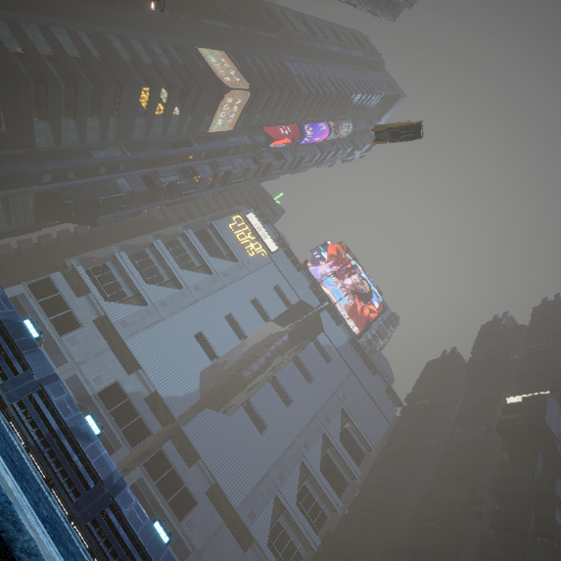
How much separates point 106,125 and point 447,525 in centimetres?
7018

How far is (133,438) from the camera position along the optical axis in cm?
3667

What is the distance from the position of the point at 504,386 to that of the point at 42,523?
75.7 metres

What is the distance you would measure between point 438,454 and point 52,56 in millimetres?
79779

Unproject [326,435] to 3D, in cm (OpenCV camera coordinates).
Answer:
(741, 2499, 5006)

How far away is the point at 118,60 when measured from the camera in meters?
39.3

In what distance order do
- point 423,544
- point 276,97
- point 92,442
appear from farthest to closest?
point 276,97, point 423,544, point 92,442

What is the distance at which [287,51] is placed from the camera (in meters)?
64.2

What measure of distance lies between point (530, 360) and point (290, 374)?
4359 centimetres

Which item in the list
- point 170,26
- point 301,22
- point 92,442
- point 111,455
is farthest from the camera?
point 301,22

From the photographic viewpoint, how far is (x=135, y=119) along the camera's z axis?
4303 centimetres

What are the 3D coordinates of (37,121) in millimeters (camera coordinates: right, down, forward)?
(-27081, -17643, 35222)

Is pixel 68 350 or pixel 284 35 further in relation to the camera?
pixel 284 35

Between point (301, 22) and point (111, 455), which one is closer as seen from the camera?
point (111, 455)

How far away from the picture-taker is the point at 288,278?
61.3 metres

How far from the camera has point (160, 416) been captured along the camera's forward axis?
1682 inches

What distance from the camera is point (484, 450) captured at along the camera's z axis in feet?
160

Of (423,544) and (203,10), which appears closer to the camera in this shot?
(423,544)

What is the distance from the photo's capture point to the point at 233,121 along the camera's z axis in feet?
187

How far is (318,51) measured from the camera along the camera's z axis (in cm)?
7033

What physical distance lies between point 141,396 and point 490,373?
65041 mm

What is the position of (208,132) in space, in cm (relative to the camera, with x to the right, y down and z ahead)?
(-1255, -2553, 5471)

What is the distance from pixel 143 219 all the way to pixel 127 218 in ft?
57.4
